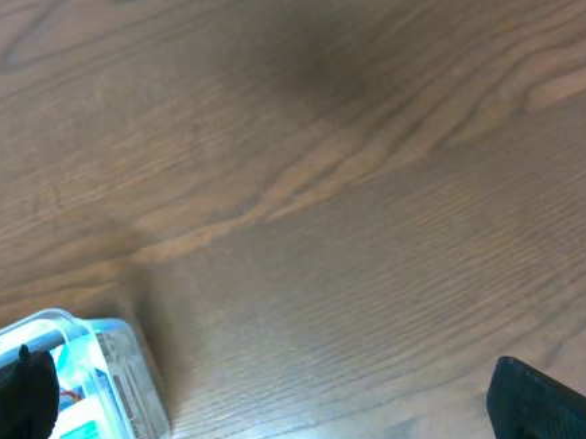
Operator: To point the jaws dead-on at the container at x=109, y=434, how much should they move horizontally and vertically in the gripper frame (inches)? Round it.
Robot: left by 4 in and down by 7 in
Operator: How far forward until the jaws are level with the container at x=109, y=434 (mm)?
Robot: approx. 136 mm
